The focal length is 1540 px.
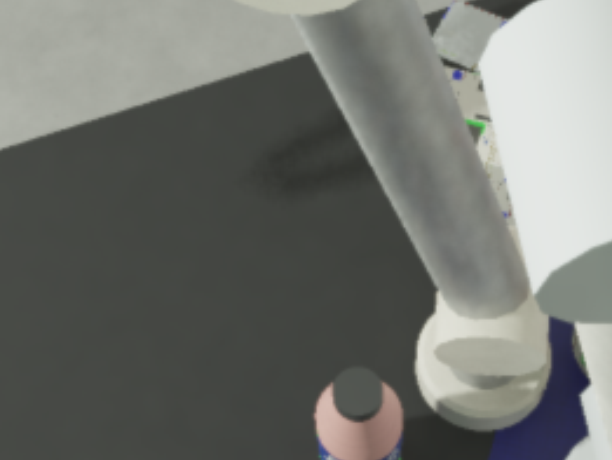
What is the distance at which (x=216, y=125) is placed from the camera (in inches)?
45.72

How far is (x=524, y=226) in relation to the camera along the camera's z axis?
52.2cm

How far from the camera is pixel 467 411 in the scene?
3.359 feet

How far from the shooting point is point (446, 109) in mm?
730

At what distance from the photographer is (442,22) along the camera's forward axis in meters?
1.15

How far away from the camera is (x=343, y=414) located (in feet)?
2.97

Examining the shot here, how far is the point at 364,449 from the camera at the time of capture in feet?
3.06
